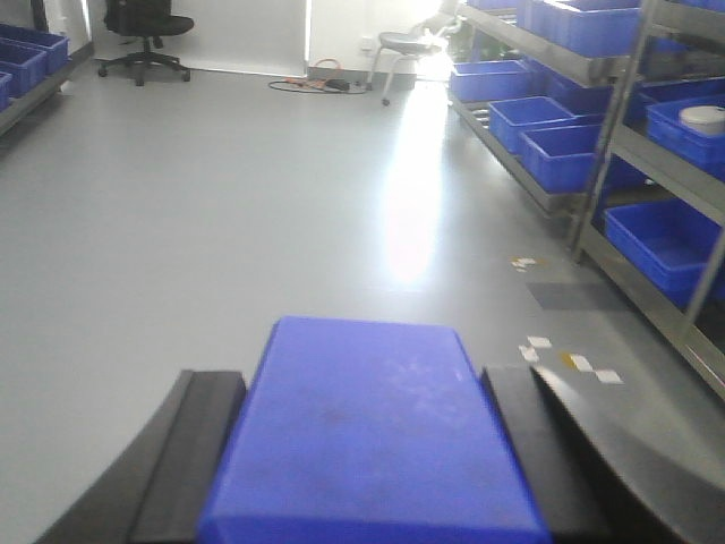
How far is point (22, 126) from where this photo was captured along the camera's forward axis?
3016 mm

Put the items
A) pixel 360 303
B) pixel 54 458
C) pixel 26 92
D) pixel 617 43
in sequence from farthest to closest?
pixel 26 92 > pixel 617 43 > pixel 360 303 > pixel 54 458

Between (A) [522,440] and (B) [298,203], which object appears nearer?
(A) [522,440]

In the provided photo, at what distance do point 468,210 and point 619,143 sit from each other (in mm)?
778

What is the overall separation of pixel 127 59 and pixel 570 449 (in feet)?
15.274

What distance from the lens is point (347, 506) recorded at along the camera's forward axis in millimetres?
73

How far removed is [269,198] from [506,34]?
143.1 cm

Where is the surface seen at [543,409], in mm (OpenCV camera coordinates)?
(31, 27, 97)

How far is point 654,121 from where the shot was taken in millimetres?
1823

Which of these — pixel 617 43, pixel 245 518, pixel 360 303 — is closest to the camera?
pixel 245 518

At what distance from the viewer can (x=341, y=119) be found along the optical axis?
12.222 feet

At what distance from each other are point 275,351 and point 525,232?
2.478 metres

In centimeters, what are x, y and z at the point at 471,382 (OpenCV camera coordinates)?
(2.0, 2.4, 10.2)

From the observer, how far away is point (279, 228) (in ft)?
7.592

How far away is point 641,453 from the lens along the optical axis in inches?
3.18

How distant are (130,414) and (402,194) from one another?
1688 mm

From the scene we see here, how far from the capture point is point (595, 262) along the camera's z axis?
7.501 ft

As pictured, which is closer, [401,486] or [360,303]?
[401,486]

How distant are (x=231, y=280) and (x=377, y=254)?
22.75 inches

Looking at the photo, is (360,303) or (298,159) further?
(298,159)

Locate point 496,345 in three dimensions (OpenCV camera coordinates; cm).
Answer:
(41.7, 28.8, 175.7)

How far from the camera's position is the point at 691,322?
1643 millimetres

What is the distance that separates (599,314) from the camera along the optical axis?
76.85 inches
